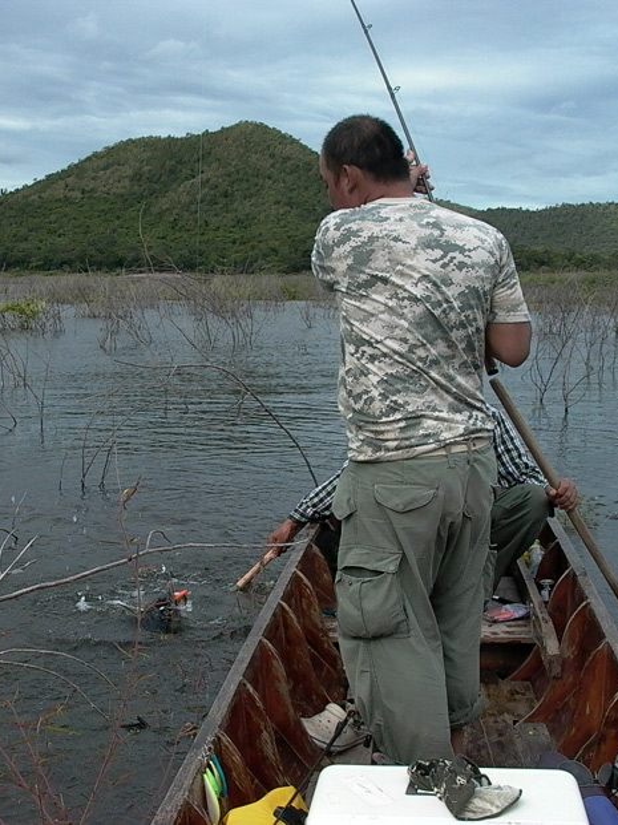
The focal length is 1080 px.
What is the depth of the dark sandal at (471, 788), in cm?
253.9
